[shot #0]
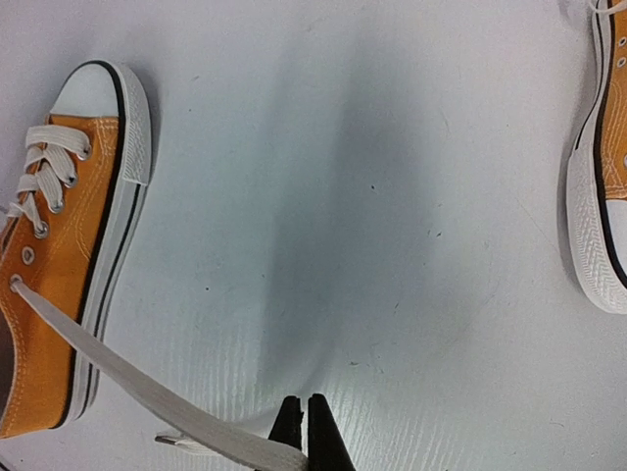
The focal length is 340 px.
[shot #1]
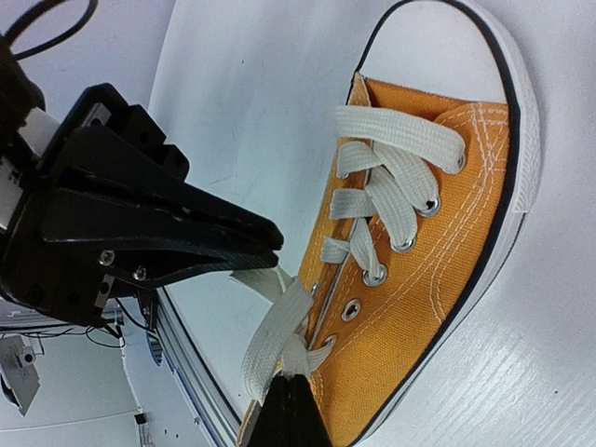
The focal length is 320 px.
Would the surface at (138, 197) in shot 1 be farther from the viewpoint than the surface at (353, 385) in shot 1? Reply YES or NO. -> NO.
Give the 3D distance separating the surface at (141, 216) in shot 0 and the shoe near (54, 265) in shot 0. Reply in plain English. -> That's roughly 6.2 cm.
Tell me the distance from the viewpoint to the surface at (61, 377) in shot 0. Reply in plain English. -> It's roughly 14.6 cm from the lens.
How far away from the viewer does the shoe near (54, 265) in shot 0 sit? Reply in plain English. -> The depth is 14.8 cm.
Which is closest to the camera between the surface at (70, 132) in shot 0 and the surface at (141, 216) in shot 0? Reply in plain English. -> Pretty sure it's the surface at (70, 132) in shot 0.
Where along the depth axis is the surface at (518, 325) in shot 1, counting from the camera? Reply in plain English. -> 10.9 cm, roughly.
